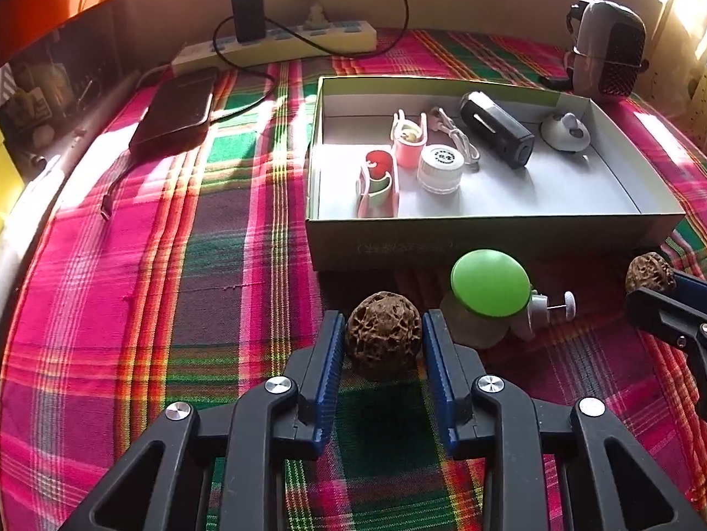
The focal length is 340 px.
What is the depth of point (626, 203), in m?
0.21
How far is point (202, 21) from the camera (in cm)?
38.0
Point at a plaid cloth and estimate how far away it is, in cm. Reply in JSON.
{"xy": [189, 297], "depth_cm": 14.9}
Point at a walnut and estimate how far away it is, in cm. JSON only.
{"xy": [383, 335], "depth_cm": 10.6}
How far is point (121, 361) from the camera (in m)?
0.12
